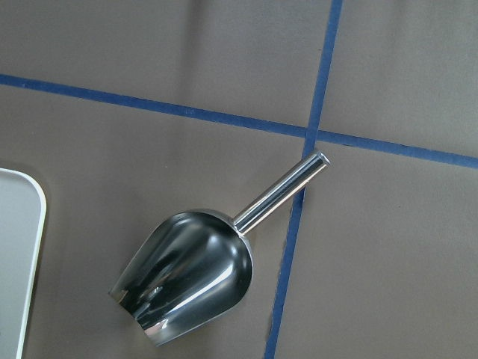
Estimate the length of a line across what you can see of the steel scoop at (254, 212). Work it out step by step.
Physical size ≈ 23.1 cm
Edge pixels: (136, 320), (321, 153)
Size in the image = √((321 - 136)² + (320 - 153)²) = 249 px
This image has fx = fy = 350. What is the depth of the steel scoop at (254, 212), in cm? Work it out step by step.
Depth = focal length · physical size / size in the image = 350 · 23.1 / 249 = 32.5 cm
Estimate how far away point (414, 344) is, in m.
0.34
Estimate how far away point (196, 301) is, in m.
0.31
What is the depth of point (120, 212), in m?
0.34
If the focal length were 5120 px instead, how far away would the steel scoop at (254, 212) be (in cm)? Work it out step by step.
Depth = focal length · physical size / size in the image = 5120 · 23.1 / 249 = 475.0 cm
